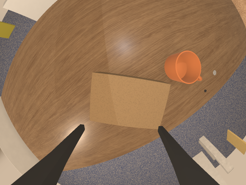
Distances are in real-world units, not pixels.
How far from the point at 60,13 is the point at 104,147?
588mm

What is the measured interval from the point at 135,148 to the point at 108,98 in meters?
0.266

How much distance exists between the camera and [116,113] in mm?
258

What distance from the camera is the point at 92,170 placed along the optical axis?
5.493 ft

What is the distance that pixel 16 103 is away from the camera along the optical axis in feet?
1.189

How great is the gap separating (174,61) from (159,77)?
0.088m

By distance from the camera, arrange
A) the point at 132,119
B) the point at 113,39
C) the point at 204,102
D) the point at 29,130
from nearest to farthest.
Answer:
the point at 132,119, the point at 113,39, the point at 204,102, the point at 29,130

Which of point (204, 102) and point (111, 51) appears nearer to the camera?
point (111, 51)

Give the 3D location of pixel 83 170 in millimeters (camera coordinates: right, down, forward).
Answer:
(-934, 1821, 1711)

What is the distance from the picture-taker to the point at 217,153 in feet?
2.884

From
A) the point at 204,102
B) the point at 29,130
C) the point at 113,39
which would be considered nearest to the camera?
the point at 113,39

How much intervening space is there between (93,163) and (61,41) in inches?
22.56

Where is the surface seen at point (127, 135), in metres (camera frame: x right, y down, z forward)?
(0.018, 0.164, 0.359)

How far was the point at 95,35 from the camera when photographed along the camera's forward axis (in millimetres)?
284

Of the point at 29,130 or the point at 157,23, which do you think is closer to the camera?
the point at 157,23

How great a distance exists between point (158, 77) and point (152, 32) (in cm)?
15.1

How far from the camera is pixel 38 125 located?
0.378 meters

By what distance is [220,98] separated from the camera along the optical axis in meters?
1.232

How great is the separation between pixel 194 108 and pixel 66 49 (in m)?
0.539

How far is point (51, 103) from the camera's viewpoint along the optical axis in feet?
1.130

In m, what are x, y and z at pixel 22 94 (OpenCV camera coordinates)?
(-0.538, 0.013, 0.345)

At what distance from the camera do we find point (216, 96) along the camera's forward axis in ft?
4.028
